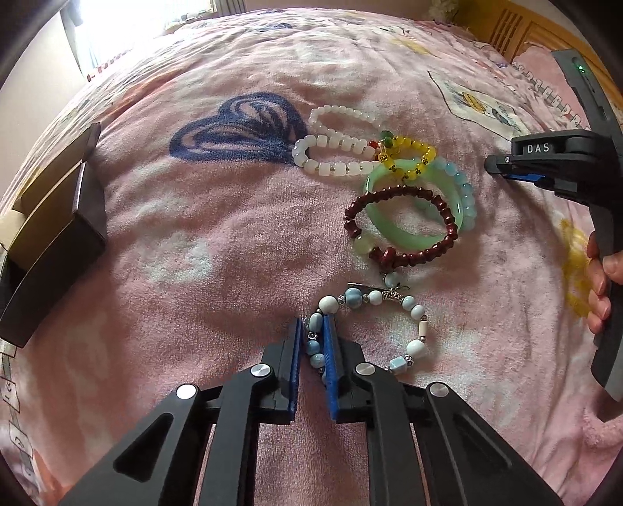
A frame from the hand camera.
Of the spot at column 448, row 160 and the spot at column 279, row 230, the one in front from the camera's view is the spot at column 279, row 230.
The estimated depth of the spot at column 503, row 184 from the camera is 16 cm.
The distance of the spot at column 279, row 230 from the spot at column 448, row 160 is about 16 cm.
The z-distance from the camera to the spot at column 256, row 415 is 6 cm.
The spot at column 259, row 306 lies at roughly 12 cm from the camera.
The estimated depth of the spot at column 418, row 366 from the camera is 11 cm.
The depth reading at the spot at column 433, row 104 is 20 cm.
